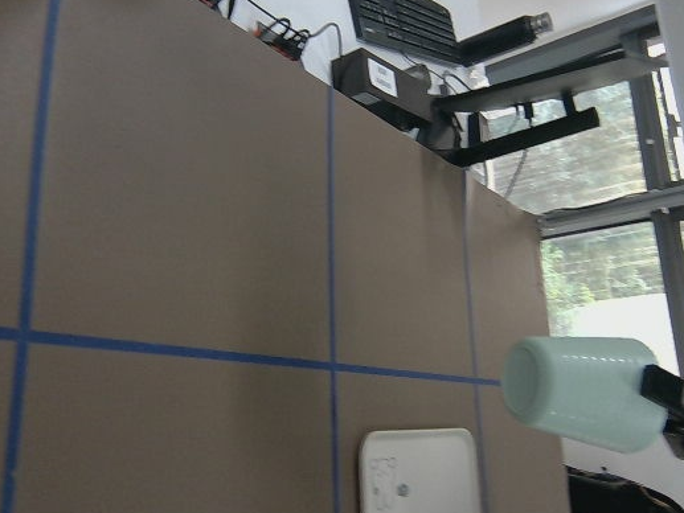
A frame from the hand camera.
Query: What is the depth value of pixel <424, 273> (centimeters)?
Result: roughly 101.6 cm
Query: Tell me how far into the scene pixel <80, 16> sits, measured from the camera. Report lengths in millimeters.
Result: roughly 577 mm
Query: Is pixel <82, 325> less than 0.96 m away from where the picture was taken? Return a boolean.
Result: true
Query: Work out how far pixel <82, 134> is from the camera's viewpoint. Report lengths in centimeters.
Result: roughly 56.1 cm
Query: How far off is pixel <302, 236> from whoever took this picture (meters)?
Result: roughly 0.786 m
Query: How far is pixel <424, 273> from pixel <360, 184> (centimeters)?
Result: roughly 20.3 cm
